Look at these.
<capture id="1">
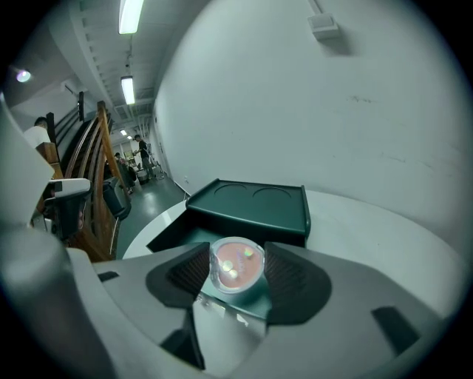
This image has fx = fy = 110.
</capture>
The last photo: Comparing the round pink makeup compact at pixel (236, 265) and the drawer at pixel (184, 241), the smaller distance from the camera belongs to the round pink makeup compact.
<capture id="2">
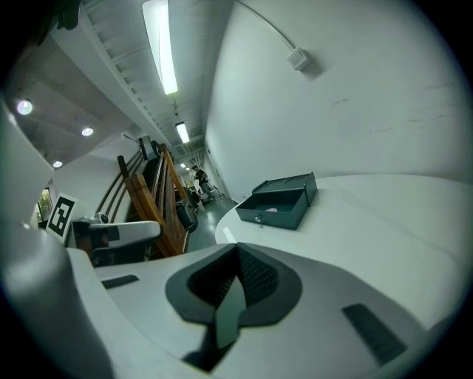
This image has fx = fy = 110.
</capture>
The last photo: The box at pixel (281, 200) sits forty-one centimetres from the camera.
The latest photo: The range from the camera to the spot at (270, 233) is twenty-nine centimetres.
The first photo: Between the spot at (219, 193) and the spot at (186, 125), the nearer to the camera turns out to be the spot at (219, 193).
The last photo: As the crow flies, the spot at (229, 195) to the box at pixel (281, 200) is three hundred thirty centimetres.
